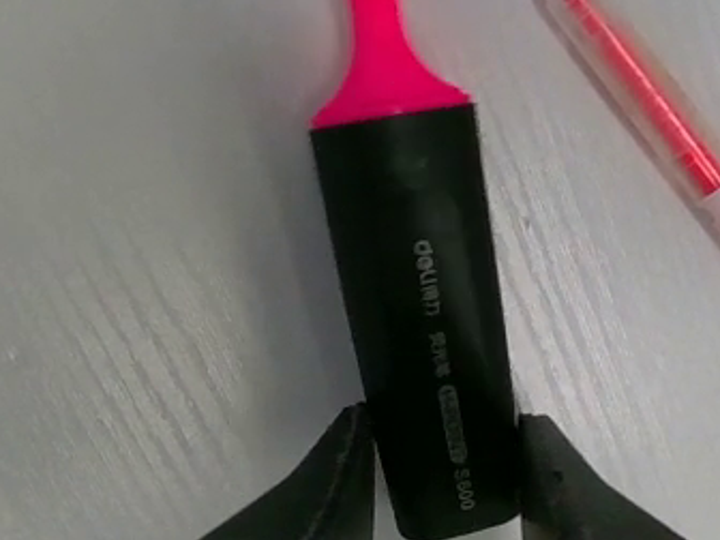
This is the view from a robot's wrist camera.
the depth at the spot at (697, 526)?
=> 6.1 inches.
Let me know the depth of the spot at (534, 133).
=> 5.8 inches.
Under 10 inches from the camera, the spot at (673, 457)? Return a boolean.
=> True
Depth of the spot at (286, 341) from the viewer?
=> 5.9 inches.
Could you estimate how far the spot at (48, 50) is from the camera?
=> 5.6 inches.
